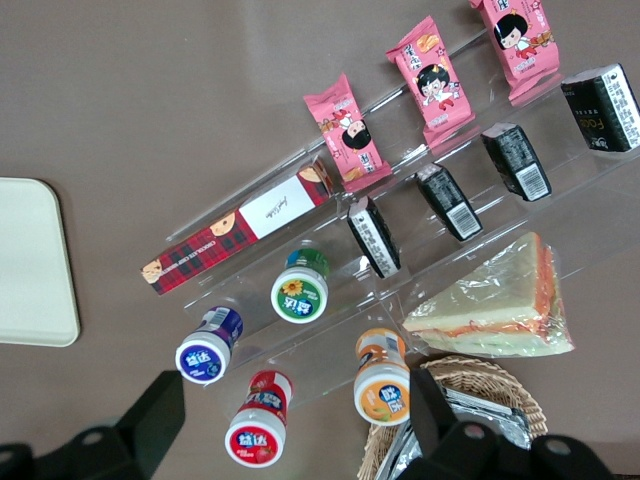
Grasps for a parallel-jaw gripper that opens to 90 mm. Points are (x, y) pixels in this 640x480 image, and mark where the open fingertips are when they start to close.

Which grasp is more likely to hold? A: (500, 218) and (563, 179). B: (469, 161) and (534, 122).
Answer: B

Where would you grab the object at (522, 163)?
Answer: [[489, 183], [531, 134]]

